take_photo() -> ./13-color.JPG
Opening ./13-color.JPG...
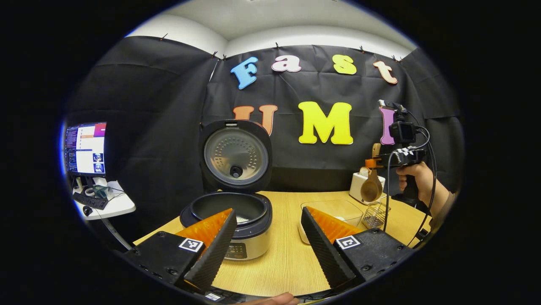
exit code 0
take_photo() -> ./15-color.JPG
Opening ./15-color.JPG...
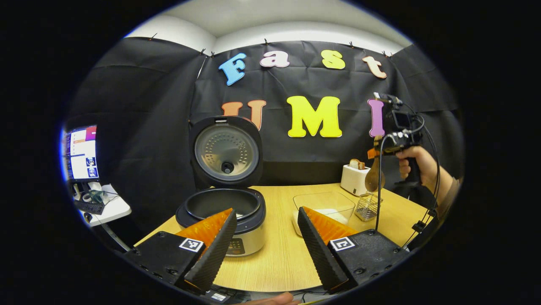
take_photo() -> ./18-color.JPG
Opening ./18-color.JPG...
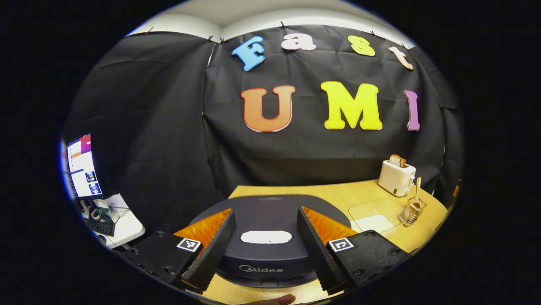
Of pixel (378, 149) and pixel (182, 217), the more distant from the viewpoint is pixel (182, 217).
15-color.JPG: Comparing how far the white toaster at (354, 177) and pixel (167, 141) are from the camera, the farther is pixel (167, 141).
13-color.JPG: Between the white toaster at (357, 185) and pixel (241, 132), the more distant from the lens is the white toaster at (357, 185).
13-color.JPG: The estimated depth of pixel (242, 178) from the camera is 38.0cm.
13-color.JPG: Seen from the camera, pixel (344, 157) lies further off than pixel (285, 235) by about 34.0cm.
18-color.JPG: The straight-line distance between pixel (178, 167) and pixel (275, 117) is 63.2cm.
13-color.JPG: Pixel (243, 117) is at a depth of 85.0cm.
